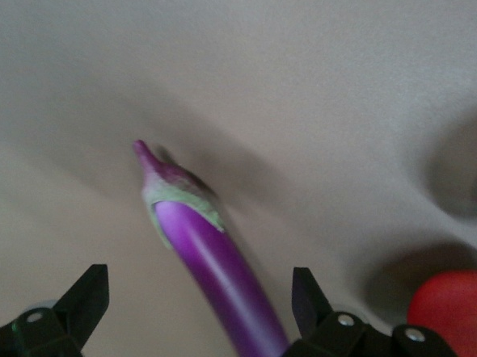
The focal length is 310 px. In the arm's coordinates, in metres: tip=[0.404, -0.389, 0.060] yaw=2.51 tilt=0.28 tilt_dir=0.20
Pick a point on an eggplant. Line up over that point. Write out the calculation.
Eggplant: pixel (210, 259)
Spot straight below the gripper: (217, 241)
Gap right in the image ≈ -0.004 m
Gap up in the image ≈ -0.010 m
Image right, in the arm's axes = (cos(yaw), sin(yaw)) = (cos(2.51), sin(2.51)) = (-0.807, 0.590)
Image up, in the arm's axes = (-sin(yaw), cos(yaw)) = (-0.590, -0.807)
Move = gap right · image right + gap up · image up = -0.004 · (-0.807, 0.590) + (-0.010) · (-0.590, -0.807) = (0.009, 0.006) m
Target = tip + move = (0.404, -0.389) + (0.009, 0.006) = (0.413, -0.383) m
Distance to move = √(0.009² + 0.006²) = 0.011 m
Lined up before moving (within 0.02 m)? 0.011 < 0.02, so yes
